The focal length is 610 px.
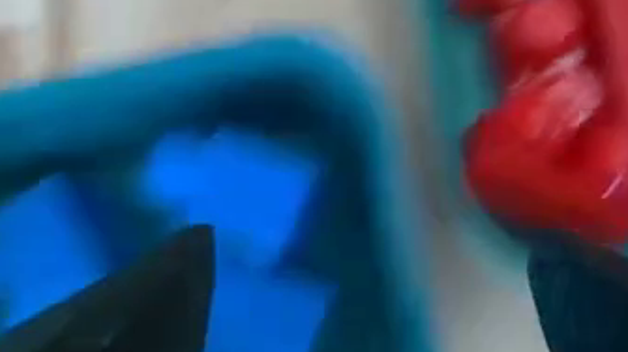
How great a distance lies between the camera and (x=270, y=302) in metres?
0.224

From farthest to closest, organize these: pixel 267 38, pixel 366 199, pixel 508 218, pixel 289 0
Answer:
pixel 289 0
pixel 366 199
pixel 508 218
pixel 267 38

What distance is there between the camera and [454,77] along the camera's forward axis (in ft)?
0.854

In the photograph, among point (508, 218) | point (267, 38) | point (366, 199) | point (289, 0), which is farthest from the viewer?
point (289, 0)

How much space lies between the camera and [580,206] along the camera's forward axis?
0.210m

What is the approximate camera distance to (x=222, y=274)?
0.739ft

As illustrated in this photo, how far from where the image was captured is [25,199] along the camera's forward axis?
240mm

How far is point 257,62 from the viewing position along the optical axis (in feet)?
0.654

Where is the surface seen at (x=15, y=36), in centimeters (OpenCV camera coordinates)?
(-14.3, -6.7, 28.7)

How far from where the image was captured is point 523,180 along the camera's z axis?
8.29 inches

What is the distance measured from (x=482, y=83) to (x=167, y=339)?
8.23 inches

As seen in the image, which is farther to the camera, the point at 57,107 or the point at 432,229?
the point at 432,229

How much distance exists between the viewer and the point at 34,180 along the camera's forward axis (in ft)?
0.872

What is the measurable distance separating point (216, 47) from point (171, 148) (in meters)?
0.041

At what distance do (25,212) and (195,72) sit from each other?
9.9 centimetres

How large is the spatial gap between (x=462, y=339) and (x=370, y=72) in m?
0.121

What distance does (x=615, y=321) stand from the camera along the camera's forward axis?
0.079 m

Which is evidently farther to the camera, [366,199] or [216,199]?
[366,199]

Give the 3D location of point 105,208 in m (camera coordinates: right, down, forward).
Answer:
(-0.089, 0.014, 0.261)

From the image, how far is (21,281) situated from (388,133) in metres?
0.156

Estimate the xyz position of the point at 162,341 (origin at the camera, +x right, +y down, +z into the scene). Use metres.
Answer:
(-0.020, 0.022, 0.080)

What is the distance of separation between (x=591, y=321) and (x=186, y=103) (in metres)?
0.170

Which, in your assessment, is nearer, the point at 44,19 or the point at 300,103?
the point at 300,103
